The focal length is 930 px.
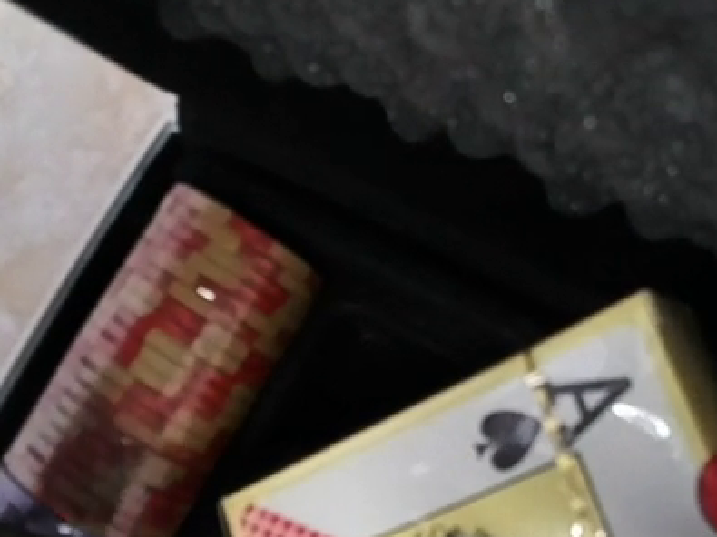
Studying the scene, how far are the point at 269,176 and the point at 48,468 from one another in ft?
0.238

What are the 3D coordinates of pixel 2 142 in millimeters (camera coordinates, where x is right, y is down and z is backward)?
(-104, -37, -263)

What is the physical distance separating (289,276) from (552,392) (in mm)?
67

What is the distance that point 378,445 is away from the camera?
15.3 cm

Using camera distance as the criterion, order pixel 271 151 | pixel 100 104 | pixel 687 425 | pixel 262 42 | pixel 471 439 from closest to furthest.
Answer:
pixel 687 425 < pixel 471 439 < pixel 262 42 < pixel 271 151 < pixel 100 104

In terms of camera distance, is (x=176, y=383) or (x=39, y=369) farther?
(x=39, y=369)

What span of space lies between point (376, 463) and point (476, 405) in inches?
0.84

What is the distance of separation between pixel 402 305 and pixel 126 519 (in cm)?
6.8

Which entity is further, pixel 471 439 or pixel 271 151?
pixel 271 151

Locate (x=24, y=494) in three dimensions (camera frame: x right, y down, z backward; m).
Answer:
(-0.066, 0.044, -0.174)

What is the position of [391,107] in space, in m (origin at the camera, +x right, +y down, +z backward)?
(0.006, -0.030, -0.172)

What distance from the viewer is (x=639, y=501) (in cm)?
12.5

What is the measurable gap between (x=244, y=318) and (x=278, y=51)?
0.169ft

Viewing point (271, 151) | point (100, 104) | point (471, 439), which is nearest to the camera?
point (471, 439)

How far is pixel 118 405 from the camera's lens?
0.574ft

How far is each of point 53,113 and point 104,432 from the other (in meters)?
0.122

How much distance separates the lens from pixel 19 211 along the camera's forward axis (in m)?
0.253

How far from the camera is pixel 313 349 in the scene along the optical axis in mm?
191

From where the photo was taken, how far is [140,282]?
0.598ft

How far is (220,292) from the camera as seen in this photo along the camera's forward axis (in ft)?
0.587

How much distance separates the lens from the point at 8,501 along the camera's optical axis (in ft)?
0.575

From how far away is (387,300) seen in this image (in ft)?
0.600

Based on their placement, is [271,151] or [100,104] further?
[100,104]
